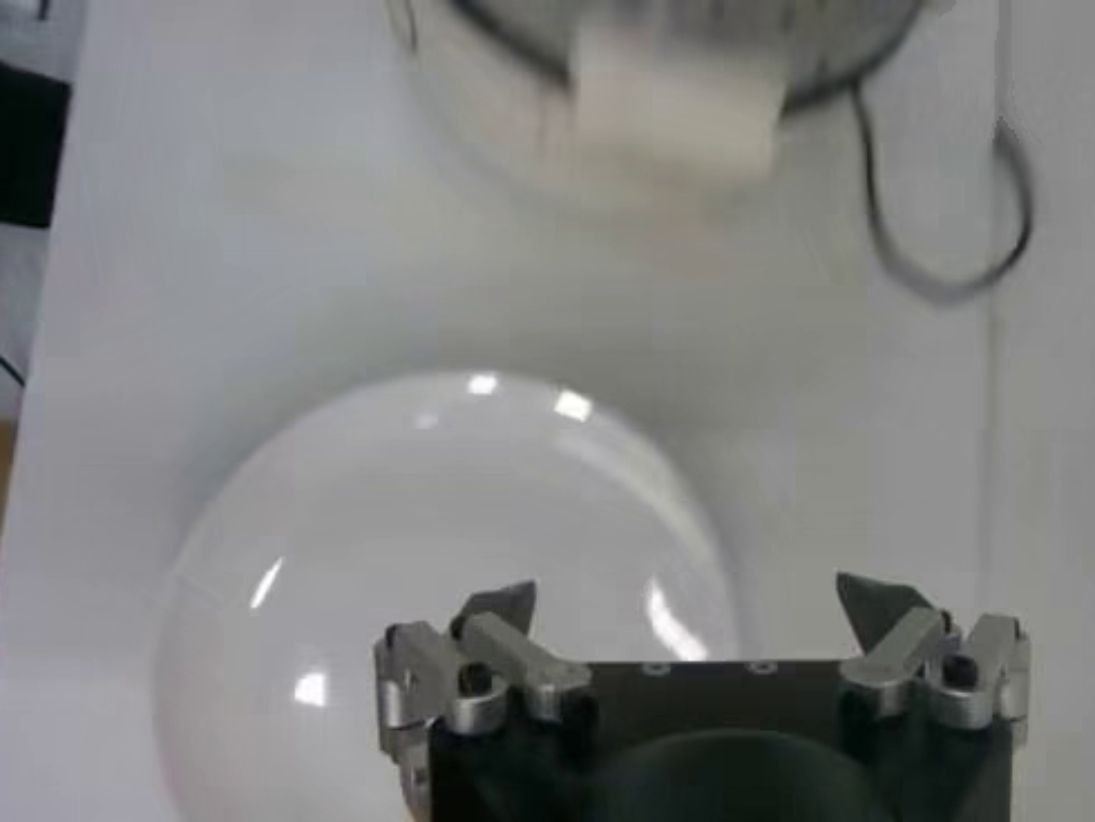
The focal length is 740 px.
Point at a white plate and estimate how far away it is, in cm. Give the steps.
Position in the image: (461, 483)
Opposite edges: (154, 716), (667, 463)
Span in pixels = √((667 − 154)² + (716 − 463)²) = 572 px
Real span ≈ 30.3 cm
Distance from the camera = focal length × real span ÷ span in pixels = 740 × 30.3 ÷ 572 = 39.2 cm
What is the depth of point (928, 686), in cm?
15.2
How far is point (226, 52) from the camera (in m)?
0.419
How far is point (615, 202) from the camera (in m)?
0.448
